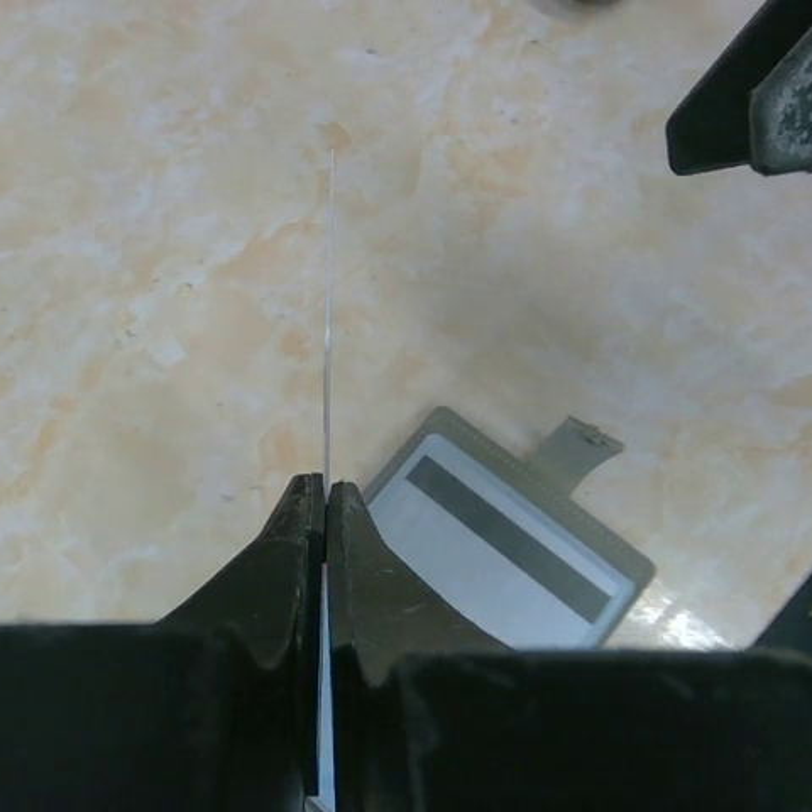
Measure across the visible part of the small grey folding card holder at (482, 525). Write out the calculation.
Physical span ≈ 10.2 cm
Edges: (421, 425), (629, 607)
Span in pixels = √((629 − 421)² + (607 − 425)²) = 276 px
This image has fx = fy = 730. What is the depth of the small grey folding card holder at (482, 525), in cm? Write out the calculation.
Distance = focal length × physical span / span in pixels = 730 × 10.2 / 276 = 27.0 cm
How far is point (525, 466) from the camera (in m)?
0.291
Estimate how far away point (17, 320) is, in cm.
32.9
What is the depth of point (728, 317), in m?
0.313
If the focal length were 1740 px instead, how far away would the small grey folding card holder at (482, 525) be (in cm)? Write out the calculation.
Distance = focal length × physical span / span in pixels = 1740 × 10.2 / 276 = 64.3 cm
